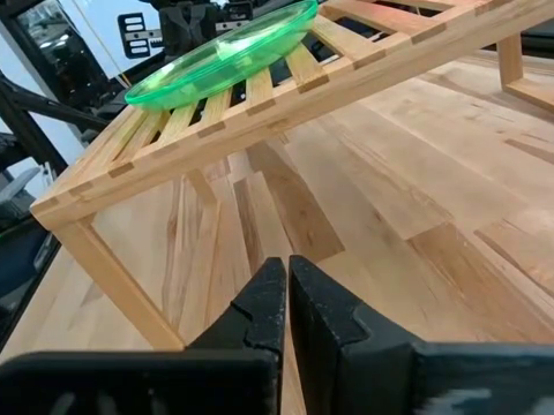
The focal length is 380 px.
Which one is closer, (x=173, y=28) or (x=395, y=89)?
(x=173, y=28)

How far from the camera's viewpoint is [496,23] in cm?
16.9

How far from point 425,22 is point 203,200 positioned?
376 millimetres

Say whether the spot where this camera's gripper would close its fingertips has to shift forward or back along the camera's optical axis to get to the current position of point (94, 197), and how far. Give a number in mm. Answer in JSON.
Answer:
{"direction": "forward", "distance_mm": 93}

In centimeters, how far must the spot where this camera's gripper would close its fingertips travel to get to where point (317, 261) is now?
22.7

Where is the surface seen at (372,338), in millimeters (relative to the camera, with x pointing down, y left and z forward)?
(21, -15, 62)

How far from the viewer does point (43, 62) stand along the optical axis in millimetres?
3294

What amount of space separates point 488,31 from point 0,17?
4.160 meters

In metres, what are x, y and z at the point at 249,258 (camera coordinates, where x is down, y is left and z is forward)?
(0.051, 0.028, 0.374)

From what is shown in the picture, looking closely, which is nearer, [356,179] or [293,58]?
[293,58]

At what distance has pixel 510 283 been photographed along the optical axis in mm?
246

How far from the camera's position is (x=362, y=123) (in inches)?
20.72

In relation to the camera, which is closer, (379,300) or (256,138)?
(256,138)

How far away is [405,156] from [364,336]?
0.382 metres

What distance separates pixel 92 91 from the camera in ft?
10.991

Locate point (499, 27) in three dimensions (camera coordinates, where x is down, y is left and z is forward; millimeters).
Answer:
(-79, -97, 170)

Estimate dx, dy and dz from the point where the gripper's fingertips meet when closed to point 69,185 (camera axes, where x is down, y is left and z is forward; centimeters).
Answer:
(-3.2, 12.1, 9.6)

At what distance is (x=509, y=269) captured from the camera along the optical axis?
0.255m

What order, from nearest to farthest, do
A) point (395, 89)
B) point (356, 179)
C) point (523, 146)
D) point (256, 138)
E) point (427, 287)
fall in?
1. point (256, 138)
2. point (427, 287)
3. point (523, 146)
4. point (356, 179)
5. point (395, 89)

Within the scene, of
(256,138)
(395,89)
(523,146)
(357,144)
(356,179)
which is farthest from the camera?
(395,89)

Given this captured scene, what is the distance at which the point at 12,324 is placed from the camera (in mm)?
455

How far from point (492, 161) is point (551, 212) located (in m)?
0.085

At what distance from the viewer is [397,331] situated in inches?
2.59

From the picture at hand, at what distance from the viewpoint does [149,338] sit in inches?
10.53

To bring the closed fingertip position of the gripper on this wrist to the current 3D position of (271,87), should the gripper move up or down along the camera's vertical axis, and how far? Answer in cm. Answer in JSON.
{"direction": "up", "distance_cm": 8.2}

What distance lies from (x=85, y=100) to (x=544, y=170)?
3826mm

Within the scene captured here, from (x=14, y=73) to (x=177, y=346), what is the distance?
379.5 centimetres
